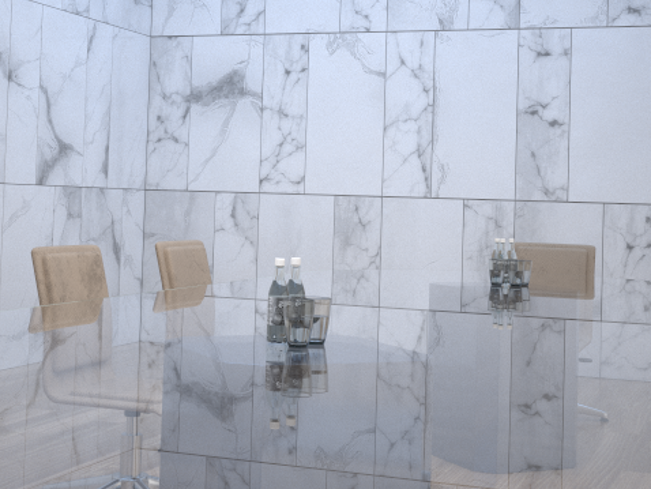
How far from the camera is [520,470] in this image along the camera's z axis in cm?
170

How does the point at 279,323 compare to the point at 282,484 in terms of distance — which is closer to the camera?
the point at 282,484

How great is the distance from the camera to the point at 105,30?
9025 millimetres

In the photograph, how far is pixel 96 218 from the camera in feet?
29.7

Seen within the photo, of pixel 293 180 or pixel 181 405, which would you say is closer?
pixel 181 405

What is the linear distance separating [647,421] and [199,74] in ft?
25.6

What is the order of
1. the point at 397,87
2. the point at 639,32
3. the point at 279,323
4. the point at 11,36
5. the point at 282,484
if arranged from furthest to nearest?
the point at 397,87 → the point at 639,32 → the point at 11,36 → the point at 279,323 → the point at 282,484

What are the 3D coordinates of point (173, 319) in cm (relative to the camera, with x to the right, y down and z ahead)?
(-45, 22, 358)

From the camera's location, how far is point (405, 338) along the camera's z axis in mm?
3291

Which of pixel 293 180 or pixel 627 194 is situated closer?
pixel 627 194

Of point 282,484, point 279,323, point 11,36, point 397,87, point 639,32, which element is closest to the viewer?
point 282,484

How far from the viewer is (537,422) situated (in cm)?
207

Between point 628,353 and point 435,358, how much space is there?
0.57m

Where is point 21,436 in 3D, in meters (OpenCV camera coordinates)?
(-0.45, 0.28, 1.80)

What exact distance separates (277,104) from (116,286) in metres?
1.89

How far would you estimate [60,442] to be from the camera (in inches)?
69.7

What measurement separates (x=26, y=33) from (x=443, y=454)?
683cm

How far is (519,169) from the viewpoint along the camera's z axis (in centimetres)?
879

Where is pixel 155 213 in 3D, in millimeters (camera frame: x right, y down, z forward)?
(-1373, -255, 9744)

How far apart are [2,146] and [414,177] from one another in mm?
3041

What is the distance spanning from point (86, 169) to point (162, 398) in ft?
22.6

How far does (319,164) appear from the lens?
30.4 ft

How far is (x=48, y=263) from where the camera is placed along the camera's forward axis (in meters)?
4.45
